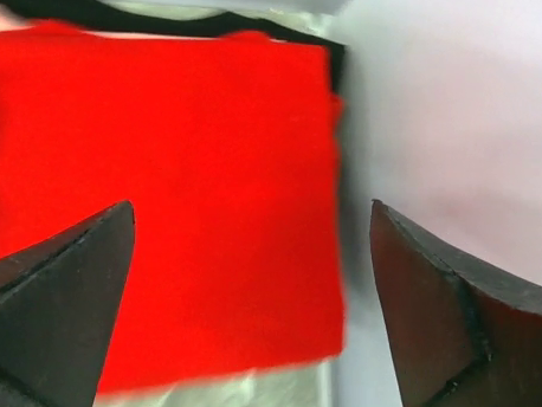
if the hand moves 6 inches straight ahead, does it still fall short of the red cloth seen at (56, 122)
(1) No
(2) Yes
1
Estimate the left/right move needed to align the gripper with the red cloth.
(1) left: 4.5 inches
(2) right: 4.5 inches
1
